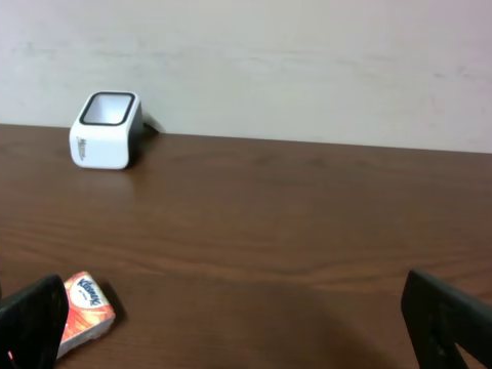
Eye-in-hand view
Would moving the gripper 0.6 meters in its pointing direction leave it still before the small white barcode scanner? Answer yes or no. Answer: No
lateral offset of the small white barcode scanner from the gripper fingers? Tell me briefly. Answer: 0.177 meters left, roughly.
